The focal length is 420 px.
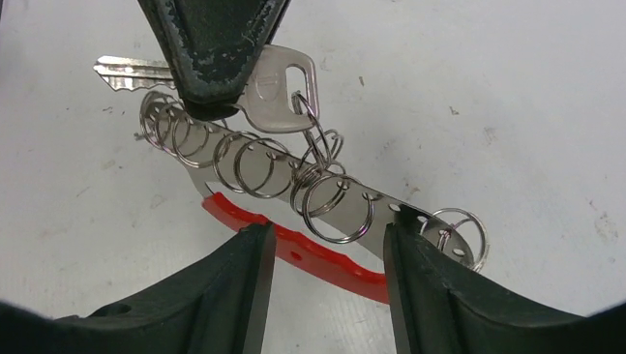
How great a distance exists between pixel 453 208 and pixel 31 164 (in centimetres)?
35.9

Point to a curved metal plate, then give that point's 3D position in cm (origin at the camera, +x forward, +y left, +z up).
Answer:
[356, 211], at (14.2, -1.5, -1.2)

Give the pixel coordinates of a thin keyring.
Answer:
(315, 149)

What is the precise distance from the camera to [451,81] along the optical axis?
1.325 ft

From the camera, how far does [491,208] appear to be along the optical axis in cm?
33.6

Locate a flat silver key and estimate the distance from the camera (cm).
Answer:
(274, 97), 10.7 cm

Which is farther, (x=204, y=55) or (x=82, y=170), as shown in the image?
(x=82, y=170)

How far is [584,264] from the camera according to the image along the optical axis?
31.0 cm

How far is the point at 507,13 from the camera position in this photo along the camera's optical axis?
45.1cm

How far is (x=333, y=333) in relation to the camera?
0.293 meters

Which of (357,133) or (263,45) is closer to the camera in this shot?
(263,45)

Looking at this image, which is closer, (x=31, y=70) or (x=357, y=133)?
(x=357, y=133)

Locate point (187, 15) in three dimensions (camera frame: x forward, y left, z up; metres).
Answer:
(0.098, 0.029, 0.037)

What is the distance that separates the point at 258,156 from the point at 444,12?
1.258 feet

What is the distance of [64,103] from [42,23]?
0.400 feet

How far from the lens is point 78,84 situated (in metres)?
0.414

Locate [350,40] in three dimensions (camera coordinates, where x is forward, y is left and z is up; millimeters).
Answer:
(435, -40, 141)

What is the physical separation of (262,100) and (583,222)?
327 millimetres

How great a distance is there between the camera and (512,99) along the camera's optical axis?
0.392 m

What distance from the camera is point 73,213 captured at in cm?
34.6
